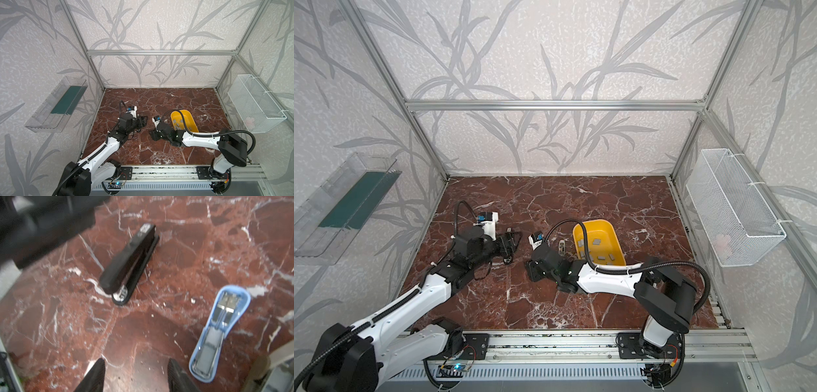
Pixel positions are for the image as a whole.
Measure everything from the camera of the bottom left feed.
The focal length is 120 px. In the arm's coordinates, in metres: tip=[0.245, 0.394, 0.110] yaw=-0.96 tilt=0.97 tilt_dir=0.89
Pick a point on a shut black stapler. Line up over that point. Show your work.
Shut black stapler: pixel (130, 263)
Spot straight below the gripper: (158, 360)
Error right in the image ~ -0.024 m
Error up in the image ~ 0.131 m
Image right, in the arm's axes = (cos(yaw), sin(yaw)) = (cos(-0.96), sin(-0.96)) = (0.574, -0.819)
Image up, in the arm's axes = (-sin(yaw), cos(yaw)) = (0.819, 0.574)
Move = error right * image right + error up * image up = -0.024 * (0.574, -0.819) + 0.131 * (0.819, 0.574) = (0.094, 0.095) m
Target = tip + move = (0.245, 0.394) + (0.094, 0.095) = (0.339, 0.489) m
Length of the move = sqrt(0.094**2 + 0.095**2) = 0.134 m
Already lined up (within 0.02 m)? 0.134 >= 0.02, so no
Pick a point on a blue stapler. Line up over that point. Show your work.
Blue stapler: pixel (219, 331)
Spot straight below the gripper: (158, 360)
Error right in the image ~ 0.080 m
Error up in the image ~ 0.029 m
Image right, in the arm's axes = (cos(yaw), sin(yaw)) = (cos(-0.96), sin(-0.96)) = (0.574, -0.819)
Image up, in the arm's axes = (-sin(yaw), cos(yaw)) = (0.819, 0.574)
Move = error right * image right + error up * image up = 0.080 * (0.574, -0.819) + 0.029 * (0.819, 0.574) = (0.070, -0.049) m
Target = tip + move = (0.245, 0.394) + (0.070, -0.049) = (0.315, 0.345) m
Length of the move = sqrt(0.070**2 + (-0.049)**2) = 0.085 m
Already lined up (within 0.02 m)? 0.085 >= 0.02, so no
